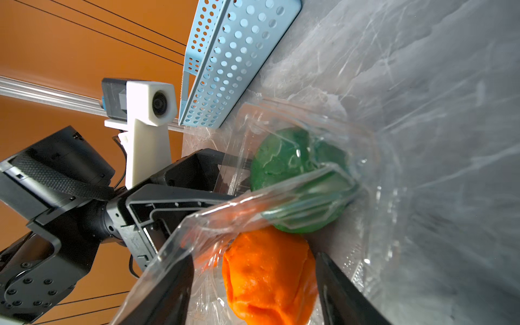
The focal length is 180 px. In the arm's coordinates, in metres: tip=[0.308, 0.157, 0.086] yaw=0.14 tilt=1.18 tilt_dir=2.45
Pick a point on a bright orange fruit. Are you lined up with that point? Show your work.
Bright orange fruit: pixel (267, 278)
Spot straight below the gripper: (310, 256)
Gap right in the picture ≈ -0.010 m
Gap up in the picture ≈ -0.011 m
Picture right, in the arm's axes = (cos(yaw), sin(yaw)) = (cos(0.14), sin(0.14)) = (0.990, 0.140)
Picture up, in the arm's axes = (-sin(yaw), cos(yaw)) = (-0.140, 0.990)
Move = gap right * picture right + gap up * picture up = -0.010 * (0.990, 0.140) + (-0.011) * (-0.140, 0.990) = (-0.008, -0.012) m
New position = tip + move = (0.308, 0.157) + (-0.008, -0.012) = (0.300, 0.145) m
Distance to move = sqrt((-0.008)^2 + (-0.012)^2) = 0.014 m
Lined up (within 0.02 m)? 0.014 < 0.02, so yes
